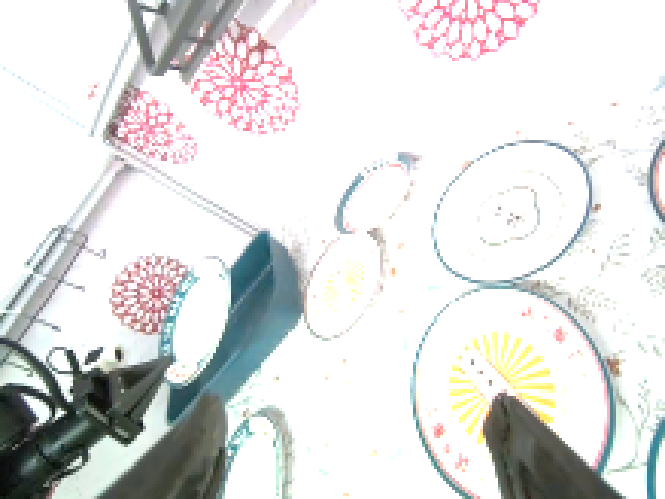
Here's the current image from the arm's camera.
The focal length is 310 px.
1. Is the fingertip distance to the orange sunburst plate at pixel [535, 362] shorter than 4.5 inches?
No.
